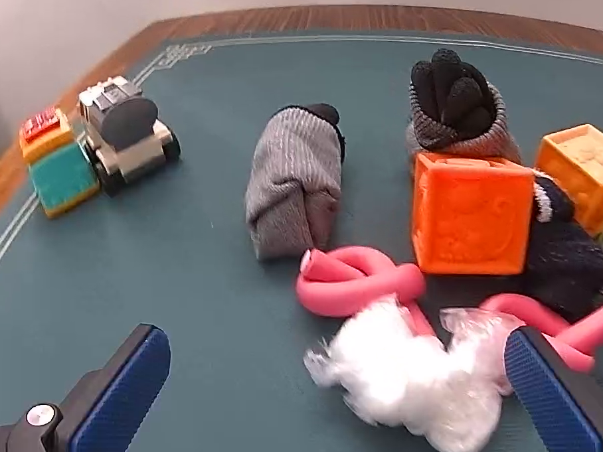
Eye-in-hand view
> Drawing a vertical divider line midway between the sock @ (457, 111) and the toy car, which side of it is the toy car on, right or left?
left
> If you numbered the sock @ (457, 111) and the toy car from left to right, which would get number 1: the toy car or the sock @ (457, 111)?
the toy car
